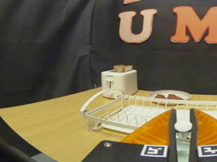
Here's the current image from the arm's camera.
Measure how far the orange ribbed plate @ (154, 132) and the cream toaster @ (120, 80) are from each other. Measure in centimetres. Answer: Between the orange ribbed plate @ (154, 132) and the cream toaster @ (120, 80), the distance is 65.5 cm.
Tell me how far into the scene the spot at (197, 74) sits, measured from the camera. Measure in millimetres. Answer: The estimated depth of the spot at (197, 74) from the camera is 767 mm.
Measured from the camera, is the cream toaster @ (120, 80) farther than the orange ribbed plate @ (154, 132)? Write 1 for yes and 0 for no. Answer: 1
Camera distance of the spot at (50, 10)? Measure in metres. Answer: The z-distance from the camera to the spot at (50, 10) is 0.942 m.
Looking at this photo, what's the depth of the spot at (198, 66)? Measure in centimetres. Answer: The spot at (198, 66) lies at roughly 75.6 cm from the camera.
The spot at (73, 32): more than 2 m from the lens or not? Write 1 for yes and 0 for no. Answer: 0
